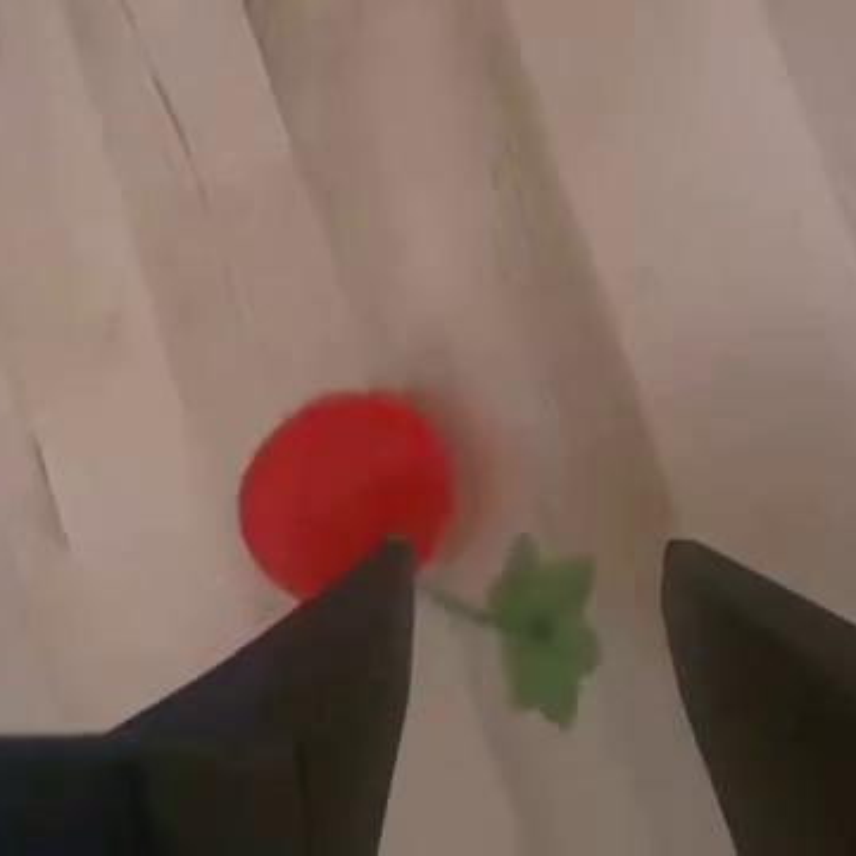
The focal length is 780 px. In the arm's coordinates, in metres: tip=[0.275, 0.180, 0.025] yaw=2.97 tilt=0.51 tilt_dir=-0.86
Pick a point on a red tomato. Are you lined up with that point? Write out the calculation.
Red tomato: at (345, 486)
Spot straight below the gripper: (611, 527)
Offset right in the picture ~ -0.043 m
Offset up in the picture ~ 0.008 m
Picture right, in the arm's axes = (cos(yaw), sin(yaw)) = (cos(2.97), sin(2.97)) = (-0.985, 0.171)
Picture up, in the arm's axes = (-sin(yaw), cos(yaw)) = (-0.171, -0.985)
Move = offset right * picture right + offset up * picture up = -0.043 * (-0.985, 0.171) + 0.008 * (-0.171, -0.985) = (0.041, -0.015) m
New position = tip + move = (0.275, 0.180) + (0.041, -0.015) = (0.316, 0.165) m
Distance to move = sqrt(0.041**2 + (-0.015)**2) = 0.044 m
Lined up (within 0.02 m)? 0.044 >= 0.02, so no
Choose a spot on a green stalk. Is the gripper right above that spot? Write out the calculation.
Green stalk: at (543, 624)
Spot straight below the gripper: (611, 527)
Offset right in the picture ~ -0.013 m
Offset up in the picture ~ -0.018 m
Picture right, in the arm's axes = (cos(yaw), sin(yaw)) = (cos(2.97), sin(2.97)) = (-0.985, 0.171)
Picture up, in the arm's axes = (-sin(yaw), cos(yaw)) = (-0.171, -0.985)
Move = offset right * picture right + offset up * picture up = -0.013 * (-0.985, 0.171) + (-0.018) * (-0.171, -0.985) = (0.016, 0.016) m
New position = tip + move = (0.275, 0.180) + (0.016, 0.016) = (0.291, 0.196) m
Distance to move = sqrt(0.016**2 + 0.016**2) = 0.023 m
Lined up (within 0.02 m)? 0.023 >= 0.02, so no
